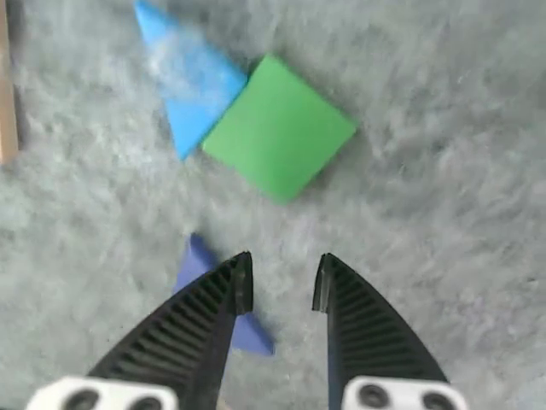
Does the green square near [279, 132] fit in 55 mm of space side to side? yes
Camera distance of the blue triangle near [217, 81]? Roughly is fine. 108 mm
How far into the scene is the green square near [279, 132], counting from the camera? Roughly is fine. 120 mm
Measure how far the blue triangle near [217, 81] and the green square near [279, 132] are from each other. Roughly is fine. 24 mm
